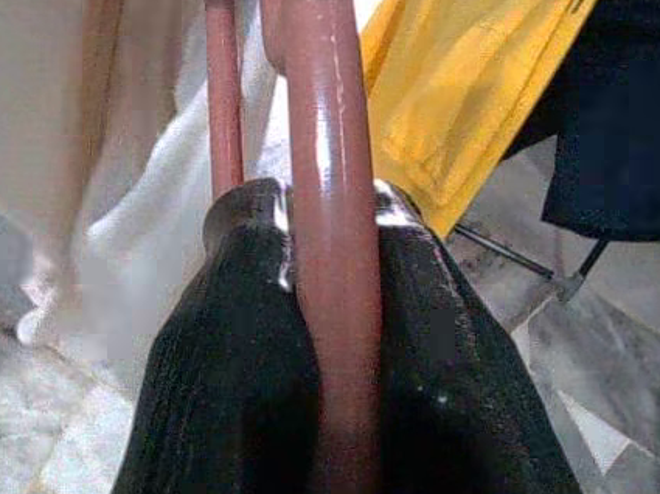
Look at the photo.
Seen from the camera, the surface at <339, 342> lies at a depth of 6 cm.
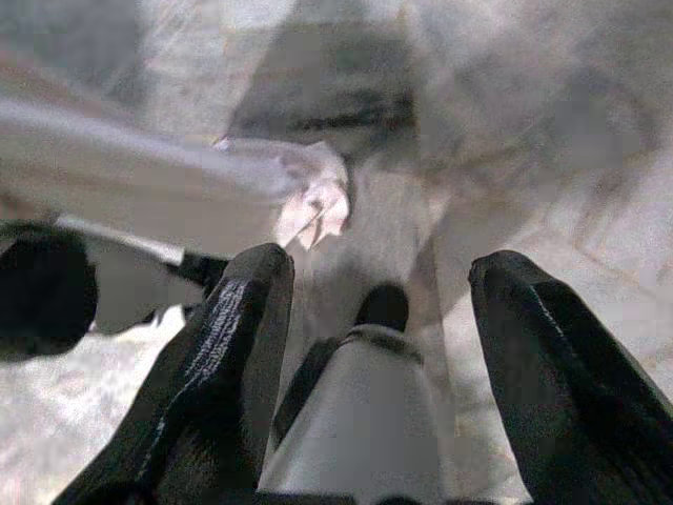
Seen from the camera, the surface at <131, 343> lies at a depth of 69 cm.
